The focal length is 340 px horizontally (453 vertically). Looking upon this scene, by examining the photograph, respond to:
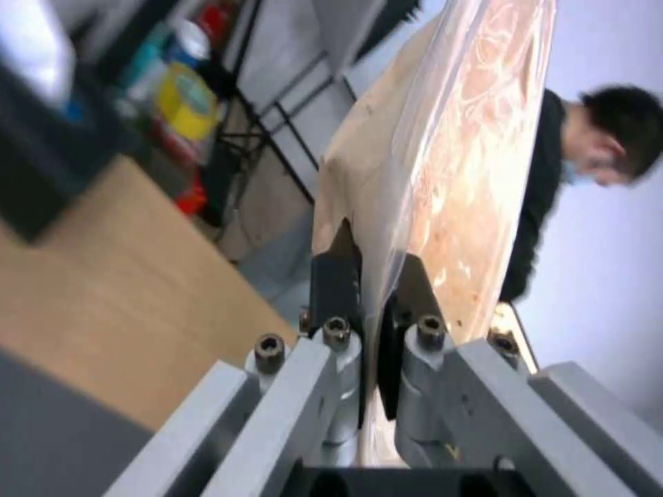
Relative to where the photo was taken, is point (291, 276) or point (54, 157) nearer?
point (54, 157)

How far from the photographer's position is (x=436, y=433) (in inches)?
3.86

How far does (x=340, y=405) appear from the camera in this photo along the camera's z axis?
3.81 inches

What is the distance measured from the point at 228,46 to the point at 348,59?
120.6cm

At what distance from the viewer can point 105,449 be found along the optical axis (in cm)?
34.8

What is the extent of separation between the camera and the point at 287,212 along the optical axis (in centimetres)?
280.9

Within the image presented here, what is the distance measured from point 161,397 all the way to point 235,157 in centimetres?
193.0

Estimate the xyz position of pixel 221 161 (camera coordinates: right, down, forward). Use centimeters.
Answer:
(-65.7, -41.3, 204.0)

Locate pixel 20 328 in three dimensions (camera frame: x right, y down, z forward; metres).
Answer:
(-0.300, 0.055, 0.325)

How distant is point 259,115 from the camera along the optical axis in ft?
8.525

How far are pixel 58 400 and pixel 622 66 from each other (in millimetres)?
3330

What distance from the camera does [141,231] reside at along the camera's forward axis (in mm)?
485

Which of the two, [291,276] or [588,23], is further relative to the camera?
[588,23]

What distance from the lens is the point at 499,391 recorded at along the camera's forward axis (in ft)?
0.235

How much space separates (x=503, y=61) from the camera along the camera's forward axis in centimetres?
16.9

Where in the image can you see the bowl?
(442,159)

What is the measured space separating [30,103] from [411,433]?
40.5cm

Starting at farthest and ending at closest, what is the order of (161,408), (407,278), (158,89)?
(158,89)
(161,408)
(407,278)
